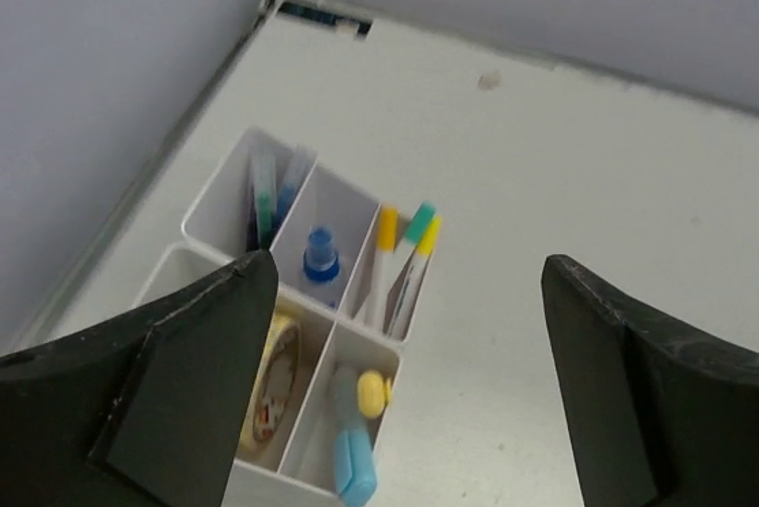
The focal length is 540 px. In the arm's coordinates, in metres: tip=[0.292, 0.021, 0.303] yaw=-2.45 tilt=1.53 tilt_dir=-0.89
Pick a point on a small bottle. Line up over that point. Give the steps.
Small bottle: at (322, 271)
Going straight down, the gripper lands at: (358, 443)
Offset right in the picture ≈ -0.032 m
Offset up in the picture ≈ 0.094 m
Picture right, in the arm's axes = (cos(yaw), sin(yaw)) = (cos(-2.45), sin(-2.45)) = (-0.770, -0.638)
Picture up, in the arm's axes = (-sin(yaw), cos(yaw)) = (0.638, -0.770)
Move = offset right × picture right + offset up × picture up = -0.032 × (-0.770, -0.638) + 0.094 × (0.638, -0.770) = (0.085, -0.052) m
Target = tip + move = (0.292, 0.021) + (0.085, -0.052) = (0.377, -0.031) m
Distance to move = √(0.085² + (-0.052)²) = 0.100 m
Lined up before the move (within 0.02 m)? 0.100 ≥ 0.02, so no
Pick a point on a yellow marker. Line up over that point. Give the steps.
Yellow marker: at (374, 387)
Going straight down, the gripper lands at: (358, 443)
Offset right in the picture ≈ 0.009 m
Offset up in the picture ≈ 0.043 m
Picture right, in the arm's axes = (cos(yaw), sin(yaw)) = (cos(-2.45), sin(-2.45)) = (-0.770, -0.638)
Picture up, in the arm's axes = (-sin(yaw), cos(yaw)) = (0.638, -0.770)
Move = offset right × picture right + offset up × picture up = 0.009 × (-0.770, -0.638) + 0.043 × (0.638, -0.770) = (0.021, -0.039) m
Target = tip + move = (0.292, 0.021) + (0.021, -0.039) = (0.313, -0.018) m
Distance to move = √(0.021² + (-0.039)²) = 0.044 m
Lined up before the move (within 0.02 m)? 0.044 ≥ 0.02, so no
